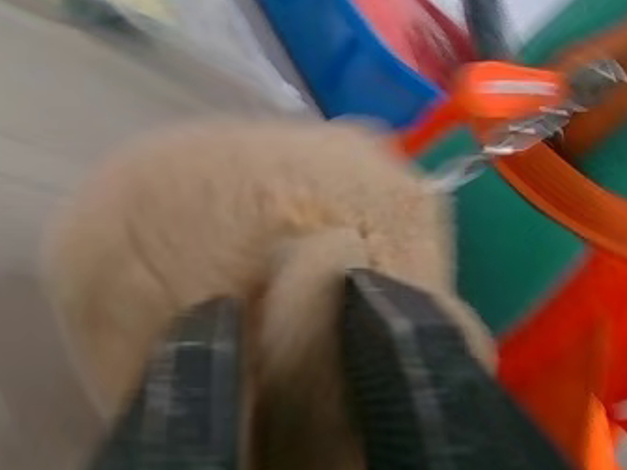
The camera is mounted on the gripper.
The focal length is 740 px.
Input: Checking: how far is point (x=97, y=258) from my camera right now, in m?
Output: 0.116 meters or so.
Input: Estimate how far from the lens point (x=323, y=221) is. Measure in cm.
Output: Depth: 11.4 centimeters.
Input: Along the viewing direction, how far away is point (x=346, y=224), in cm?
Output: About 11.5 centimeters.
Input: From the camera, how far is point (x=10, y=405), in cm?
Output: 14.2 centimeters or so.
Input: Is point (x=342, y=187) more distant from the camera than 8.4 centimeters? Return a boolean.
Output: True
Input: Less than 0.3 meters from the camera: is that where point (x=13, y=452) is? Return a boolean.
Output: True
